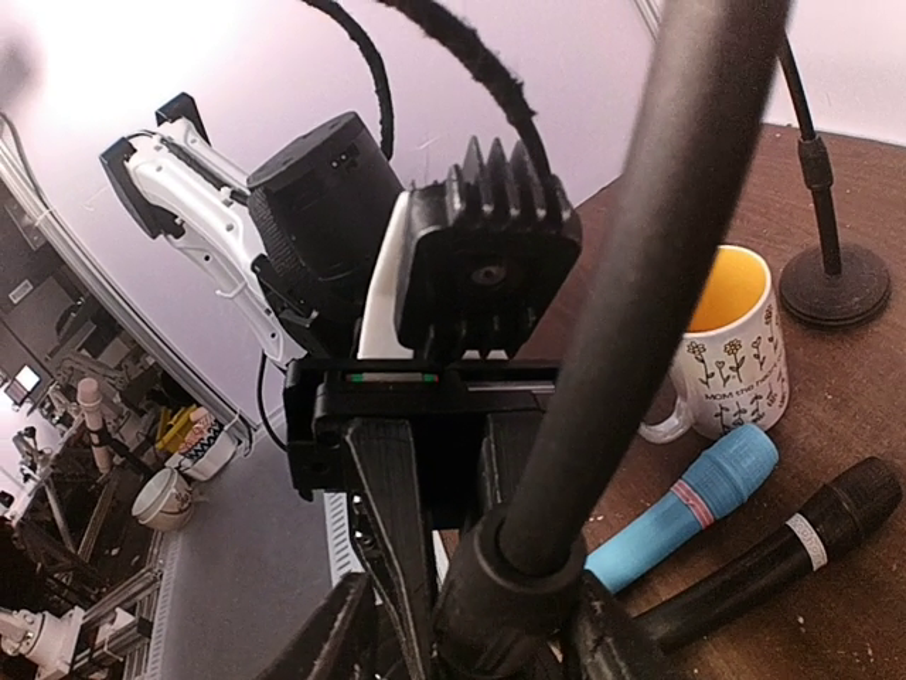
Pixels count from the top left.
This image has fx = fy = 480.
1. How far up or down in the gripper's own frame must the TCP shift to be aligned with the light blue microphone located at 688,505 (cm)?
Move 11.7 cm down.
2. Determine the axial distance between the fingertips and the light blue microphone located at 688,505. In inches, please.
5.5 in more.
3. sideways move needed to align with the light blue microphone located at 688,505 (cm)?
Approximately 14.2 cm right.
